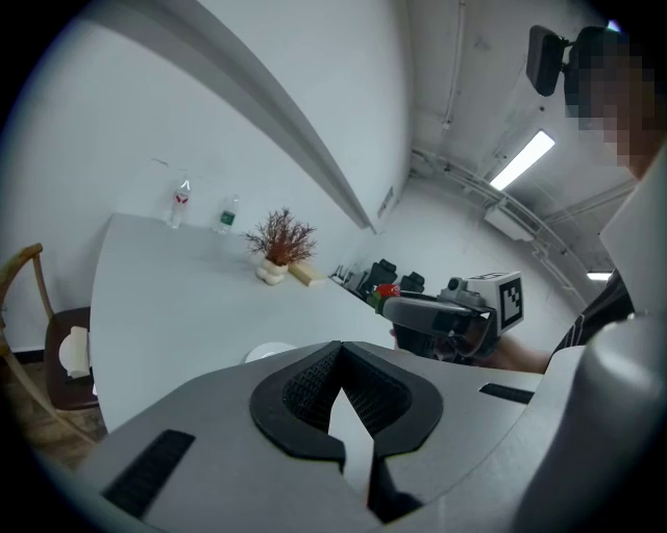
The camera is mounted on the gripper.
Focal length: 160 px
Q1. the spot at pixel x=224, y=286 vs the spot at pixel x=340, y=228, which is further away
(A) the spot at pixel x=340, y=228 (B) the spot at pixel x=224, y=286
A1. (A) the spot at pixel x=340, y=228

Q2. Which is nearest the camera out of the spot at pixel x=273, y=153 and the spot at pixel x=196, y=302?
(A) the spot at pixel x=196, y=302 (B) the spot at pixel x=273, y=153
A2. (A) the spot at pixel x=196, y=302

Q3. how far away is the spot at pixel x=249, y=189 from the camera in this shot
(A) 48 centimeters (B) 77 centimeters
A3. (B) 77 centimeters

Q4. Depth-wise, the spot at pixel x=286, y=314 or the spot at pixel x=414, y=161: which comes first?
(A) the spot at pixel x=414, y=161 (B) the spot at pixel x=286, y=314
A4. (B) the spot at pixel x=286, y=314

